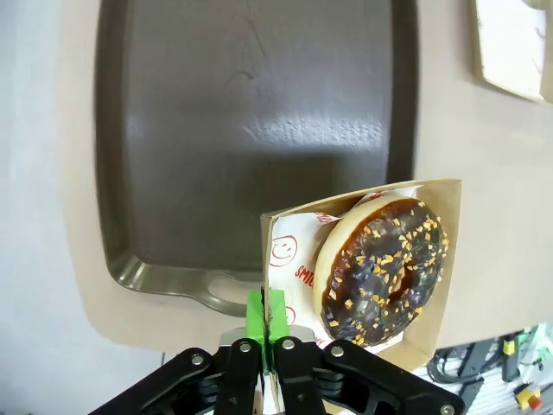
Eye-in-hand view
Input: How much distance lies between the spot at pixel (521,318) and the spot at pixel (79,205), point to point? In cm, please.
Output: 60.9 centimeters.
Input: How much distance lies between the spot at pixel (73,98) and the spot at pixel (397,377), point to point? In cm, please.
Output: 33.9 centimeters.
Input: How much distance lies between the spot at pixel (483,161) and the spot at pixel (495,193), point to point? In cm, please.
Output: 4.3 centimeters.
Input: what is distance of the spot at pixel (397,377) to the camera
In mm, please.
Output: 80 millimeters.
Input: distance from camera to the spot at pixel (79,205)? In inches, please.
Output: 11.3 inches.
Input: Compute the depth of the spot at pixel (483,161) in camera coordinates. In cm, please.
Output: 28.4 centimeters.
